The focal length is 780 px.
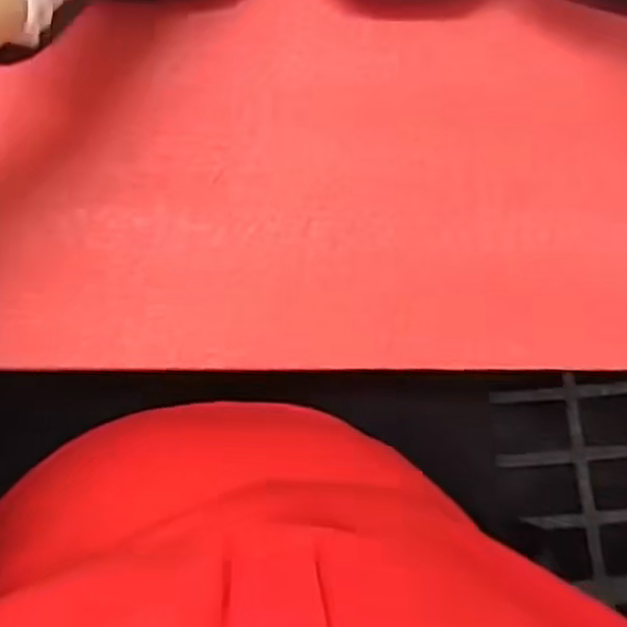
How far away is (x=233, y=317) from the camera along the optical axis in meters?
0.36

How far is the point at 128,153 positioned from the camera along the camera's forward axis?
358 mm

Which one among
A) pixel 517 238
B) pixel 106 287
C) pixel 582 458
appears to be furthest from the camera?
pixel 582 458

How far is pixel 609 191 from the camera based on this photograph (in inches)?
15.62

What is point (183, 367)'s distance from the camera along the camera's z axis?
1.149 feet

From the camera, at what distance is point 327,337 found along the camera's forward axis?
0.37 metres

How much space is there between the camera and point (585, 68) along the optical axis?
39.3 centimetres

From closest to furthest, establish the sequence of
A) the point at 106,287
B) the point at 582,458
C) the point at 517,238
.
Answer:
the point at 106,287
the point at 517,238
the point at 582,458

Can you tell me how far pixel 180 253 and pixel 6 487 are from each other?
0.670 ft

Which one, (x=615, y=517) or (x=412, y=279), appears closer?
(x=412, y=279)

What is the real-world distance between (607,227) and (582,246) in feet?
0.05

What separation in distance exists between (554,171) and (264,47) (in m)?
0.15

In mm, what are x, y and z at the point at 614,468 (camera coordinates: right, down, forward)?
(234, 115, 707)

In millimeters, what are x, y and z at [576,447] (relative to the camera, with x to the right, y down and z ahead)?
(205, 99, 703)

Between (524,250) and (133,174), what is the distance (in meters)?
0.19

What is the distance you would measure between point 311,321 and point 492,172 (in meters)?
0.12

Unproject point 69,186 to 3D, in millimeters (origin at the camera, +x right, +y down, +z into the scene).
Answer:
(-115, -60, 352)

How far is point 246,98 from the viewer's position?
36.7cm

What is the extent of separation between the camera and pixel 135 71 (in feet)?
1.17

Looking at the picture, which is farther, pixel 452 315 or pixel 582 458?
pixel 582 458

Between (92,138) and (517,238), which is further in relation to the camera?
(517,238)

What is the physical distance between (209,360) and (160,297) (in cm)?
3.6

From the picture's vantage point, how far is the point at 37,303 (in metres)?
0.34
